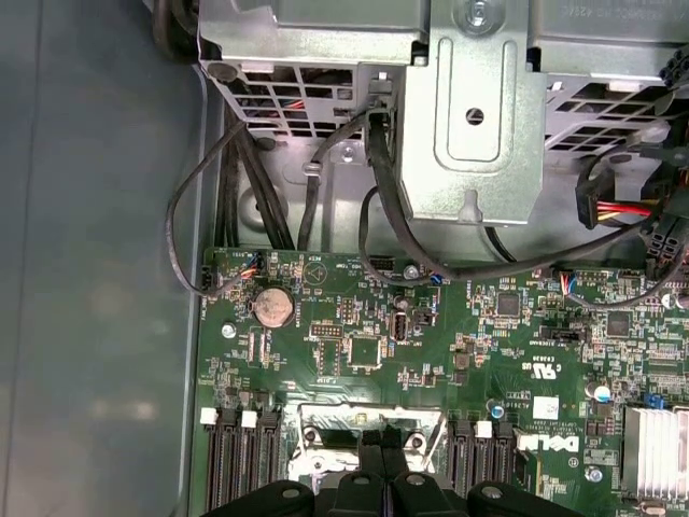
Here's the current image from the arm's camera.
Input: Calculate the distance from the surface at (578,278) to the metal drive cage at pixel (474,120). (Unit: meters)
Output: 0.125 m.
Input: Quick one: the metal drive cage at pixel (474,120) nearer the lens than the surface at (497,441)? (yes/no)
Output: Yes.
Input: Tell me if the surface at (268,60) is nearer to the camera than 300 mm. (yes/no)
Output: Yes.
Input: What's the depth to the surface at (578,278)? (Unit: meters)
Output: 0.223 m.
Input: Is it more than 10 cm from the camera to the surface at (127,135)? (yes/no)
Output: Yes.
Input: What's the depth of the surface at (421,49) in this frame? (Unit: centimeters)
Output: 14.9 cm.
